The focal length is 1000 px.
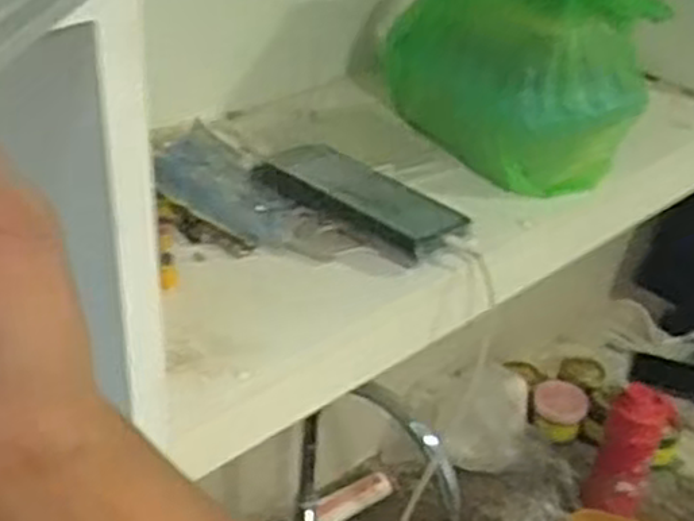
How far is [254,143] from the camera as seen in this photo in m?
0.90

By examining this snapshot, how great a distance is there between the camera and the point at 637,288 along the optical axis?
5.936 feet

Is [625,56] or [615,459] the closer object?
[625,56]

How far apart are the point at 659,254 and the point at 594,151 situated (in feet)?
3.29

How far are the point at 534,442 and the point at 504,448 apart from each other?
7.9cm

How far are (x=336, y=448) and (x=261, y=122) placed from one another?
0.66 metres

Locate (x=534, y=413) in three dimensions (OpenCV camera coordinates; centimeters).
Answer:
(28.8, 23.7, 154.7)

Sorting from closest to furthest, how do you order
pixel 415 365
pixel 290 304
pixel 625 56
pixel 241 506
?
pixel 290 304
pixel 625 56
pixel 241 506
pixel 415 365

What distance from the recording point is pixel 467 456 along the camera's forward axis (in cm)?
145.7

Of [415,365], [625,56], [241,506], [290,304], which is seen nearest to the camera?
[290,304]

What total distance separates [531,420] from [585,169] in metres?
0.75

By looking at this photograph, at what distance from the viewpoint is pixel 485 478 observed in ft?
4.79

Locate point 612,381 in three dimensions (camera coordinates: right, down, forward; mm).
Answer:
(438, 200, 1665)

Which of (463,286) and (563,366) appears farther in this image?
(563,366)

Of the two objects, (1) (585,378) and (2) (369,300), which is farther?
(1) (585,378)

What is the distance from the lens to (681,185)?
1.09 metres

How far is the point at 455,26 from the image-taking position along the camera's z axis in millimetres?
861

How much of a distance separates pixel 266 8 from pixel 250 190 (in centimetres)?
23.4

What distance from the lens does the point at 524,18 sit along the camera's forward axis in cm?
82.3

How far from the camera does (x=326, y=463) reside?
4.781 ft

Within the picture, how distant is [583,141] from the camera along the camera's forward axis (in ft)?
2.77

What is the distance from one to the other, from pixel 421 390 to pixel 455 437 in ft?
0.45

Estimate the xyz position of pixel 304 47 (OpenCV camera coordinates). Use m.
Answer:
(-0.042, -0.207, 0.981)
